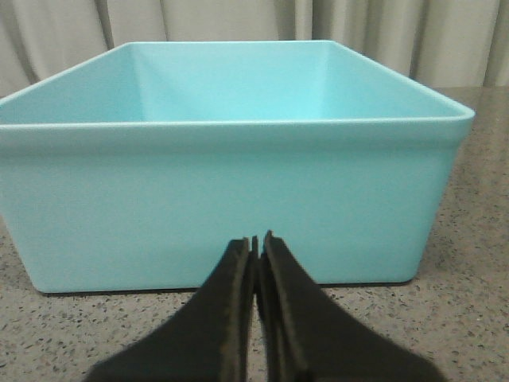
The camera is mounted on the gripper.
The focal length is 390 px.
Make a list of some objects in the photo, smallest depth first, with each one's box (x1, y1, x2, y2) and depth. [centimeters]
light blue plastic bin: [0, 41, 474, 292], 18.1 cm
beige curtain: [0, 0, 509, 95], 67.4 cm

